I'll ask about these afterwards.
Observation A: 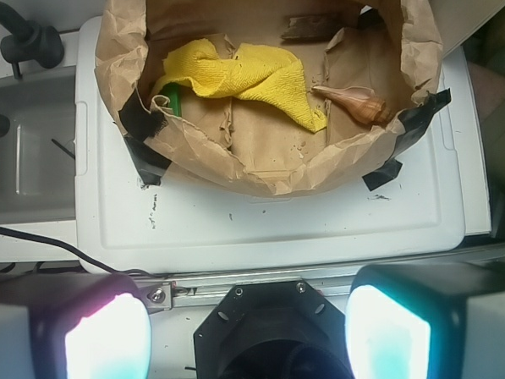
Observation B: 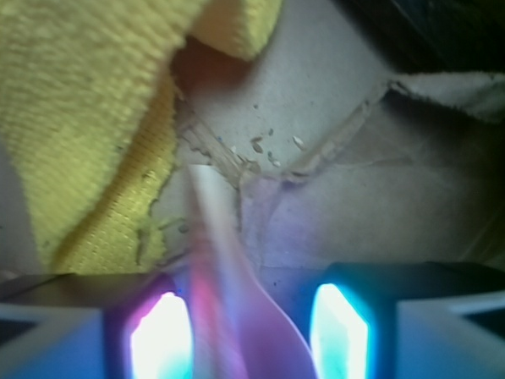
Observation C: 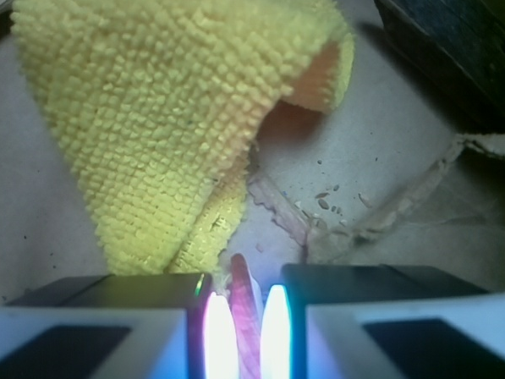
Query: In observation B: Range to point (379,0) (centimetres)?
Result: 7 centimetres.
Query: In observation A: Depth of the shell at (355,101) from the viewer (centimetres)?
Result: 28 centimetres.
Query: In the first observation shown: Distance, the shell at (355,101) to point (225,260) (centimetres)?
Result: 21 centimetres.
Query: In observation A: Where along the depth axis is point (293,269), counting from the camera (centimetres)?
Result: 29 centimetres.
